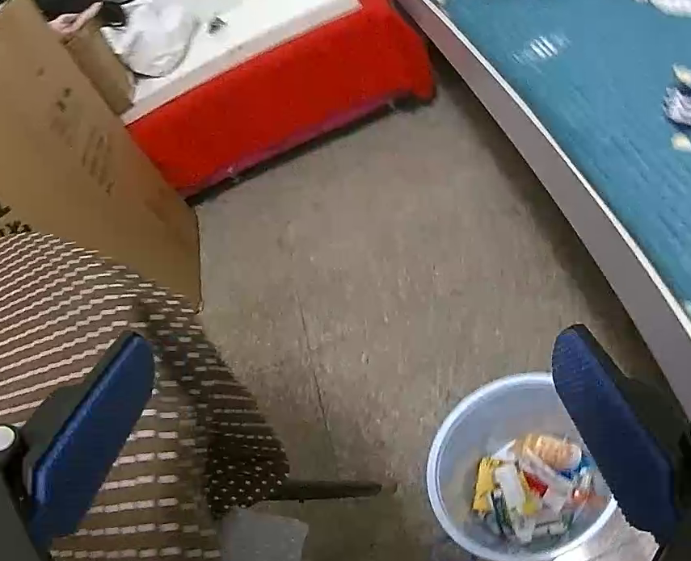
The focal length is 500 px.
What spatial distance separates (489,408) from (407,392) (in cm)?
29.7

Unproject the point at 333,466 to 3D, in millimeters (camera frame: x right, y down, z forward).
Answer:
(-24, 362, 915)

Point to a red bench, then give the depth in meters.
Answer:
(269, 99), 1.210 meters

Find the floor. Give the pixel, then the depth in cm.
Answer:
(391, 261), 112.5 cm

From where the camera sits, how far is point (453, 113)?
4.236ft

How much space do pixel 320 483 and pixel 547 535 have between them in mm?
369

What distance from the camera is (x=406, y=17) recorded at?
1.211 m

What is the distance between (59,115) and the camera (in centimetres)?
86.1

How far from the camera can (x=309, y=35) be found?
110.8cm

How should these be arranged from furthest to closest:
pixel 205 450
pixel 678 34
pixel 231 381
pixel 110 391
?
pixel 678 34 > pixel 231 381 > pixel 205 450 > pixel 110 391

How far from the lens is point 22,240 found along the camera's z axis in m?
0.377

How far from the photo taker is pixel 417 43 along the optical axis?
1.173 m

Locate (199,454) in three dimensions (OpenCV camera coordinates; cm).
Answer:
(-7.4, 9.2, 24.0)

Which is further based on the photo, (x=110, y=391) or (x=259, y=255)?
(x=259, y=255)

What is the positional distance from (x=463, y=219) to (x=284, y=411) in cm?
57.9

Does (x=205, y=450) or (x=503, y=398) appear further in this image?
(x=503, y=398)

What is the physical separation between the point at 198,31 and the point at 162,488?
1391 millimetres

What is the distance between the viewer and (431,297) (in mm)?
1039

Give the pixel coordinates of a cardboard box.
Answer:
[27,156]

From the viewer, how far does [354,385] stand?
0.994 m
